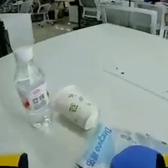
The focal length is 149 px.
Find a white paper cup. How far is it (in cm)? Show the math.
Pixel: (76, 108)
Endpoints: (66, 119), (86, 98)
Span in the image = √((86 - 66)² + (119 - 98)²) = 29 px
Real span ≈ 6.0 cm
Distance = focal length · real span / span in the image = 149 · 6.0 / 29 = 30.8 cm
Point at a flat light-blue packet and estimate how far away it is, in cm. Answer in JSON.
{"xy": [97, 150], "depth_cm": 25.7}
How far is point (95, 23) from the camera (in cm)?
270.5
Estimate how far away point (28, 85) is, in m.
0.246
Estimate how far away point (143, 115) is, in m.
0.349
